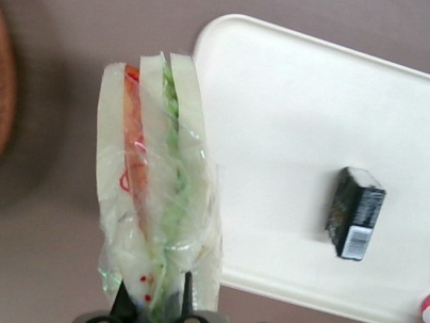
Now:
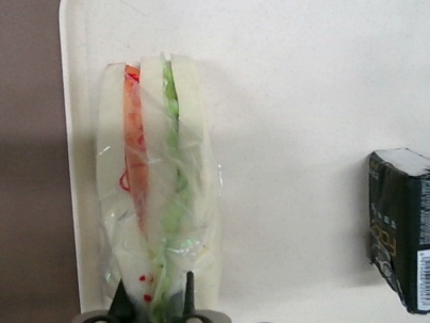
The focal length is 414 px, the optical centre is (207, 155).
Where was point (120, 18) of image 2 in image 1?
[231, 50]
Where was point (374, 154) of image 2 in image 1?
[347, 168]
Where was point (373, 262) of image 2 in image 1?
[326, 228]
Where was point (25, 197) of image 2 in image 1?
hidden
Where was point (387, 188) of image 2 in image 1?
[348, 189]
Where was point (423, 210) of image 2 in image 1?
[361, 205]
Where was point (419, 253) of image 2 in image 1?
[352, 226]
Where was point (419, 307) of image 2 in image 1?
[343, 254]
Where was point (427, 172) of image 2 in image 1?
[369, 186]
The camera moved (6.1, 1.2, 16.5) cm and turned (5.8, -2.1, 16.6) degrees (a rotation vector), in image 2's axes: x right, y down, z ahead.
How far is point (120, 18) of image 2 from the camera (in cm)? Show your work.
In image 1: (231, 50)
Lens distortion: small
Corrected for the turn = (231, 50) rotated by (-5.8, 2.1, -16.6) degrees = (221, 88)
Shift in x = 221 - 120 = 101 px
Pixels from centre = 221 - 207 = 14 px
Depth = (focal length * move right - pixels from centre * move ahead) / shift = (414 * 6.1 - 14 * 16.5) / 101 = (2525.4 - 231) / 101 = 2294.4 / 101 = 22.7 cm
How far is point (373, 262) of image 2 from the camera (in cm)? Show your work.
In image 1: (326, 228)
Lens distortion: small
Corrected for the turn = (326, 228) rotated by (-5.8, 2.1, -16.6) degrees = (367, 232)
Shift in y = 232 - 262 = -30 px
Pixels from centre = 232 - 155 = 77 px
Depth = (focal length * move down - pixels from centre * move ahead) / shift = (414 * 1.2 - 77 * 16.5) / (-30) = (496.8 - 1270.5) / (-30) = -773.7 / (-30) = 25.8 cm
